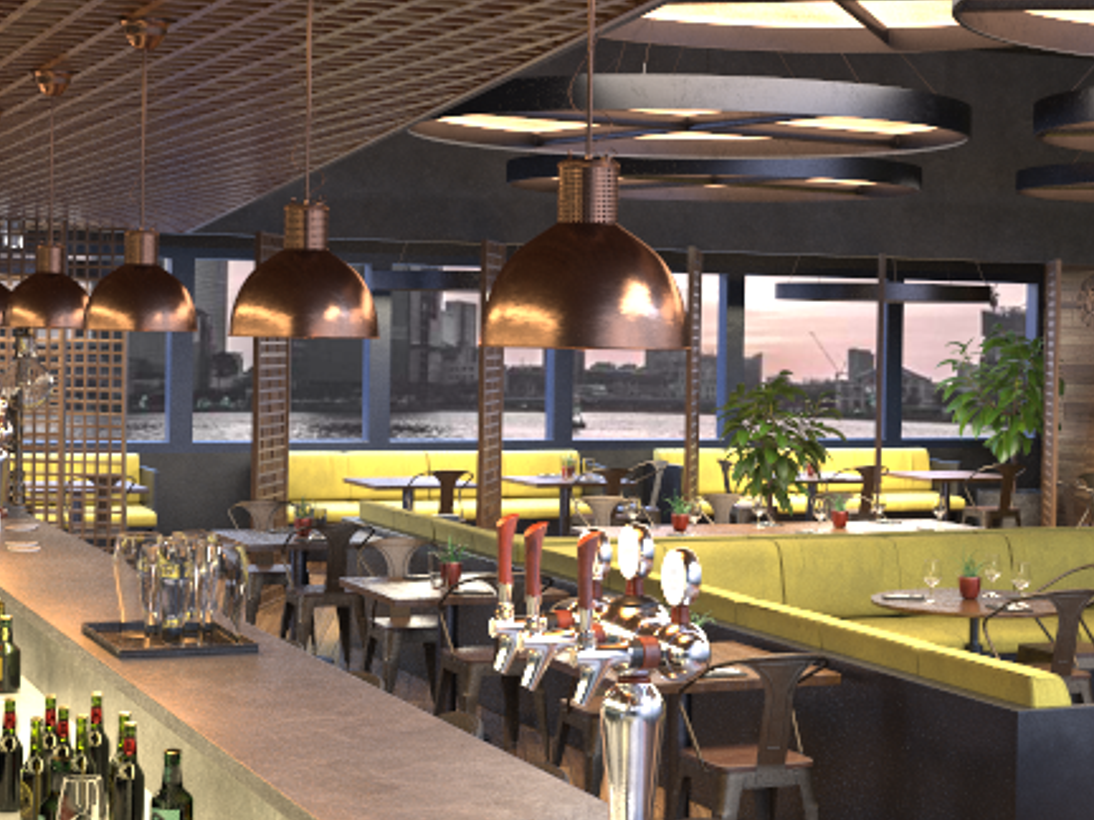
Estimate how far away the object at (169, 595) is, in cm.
444.3
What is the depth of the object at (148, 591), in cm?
464.9
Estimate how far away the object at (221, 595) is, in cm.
447.8
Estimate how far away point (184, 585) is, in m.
4.51
